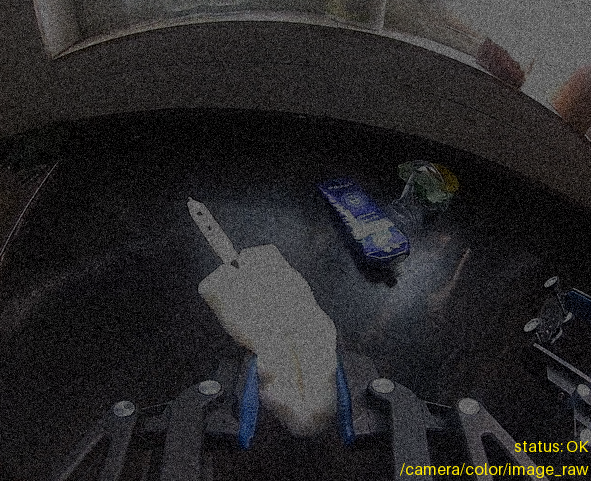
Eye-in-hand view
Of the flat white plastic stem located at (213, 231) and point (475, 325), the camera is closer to the flat white plastic stem located at (213, 231).
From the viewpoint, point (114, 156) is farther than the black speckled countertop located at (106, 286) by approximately 5 inches.
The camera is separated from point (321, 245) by 12 inches.
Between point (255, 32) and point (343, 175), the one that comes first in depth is point (255, 32).
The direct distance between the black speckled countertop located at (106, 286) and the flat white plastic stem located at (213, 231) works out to 8 inches.
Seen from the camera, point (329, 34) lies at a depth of 11 inches.
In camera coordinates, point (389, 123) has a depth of 14 inches.
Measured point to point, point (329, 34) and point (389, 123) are 6 inches apart.
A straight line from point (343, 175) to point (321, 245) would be 5 inches long.
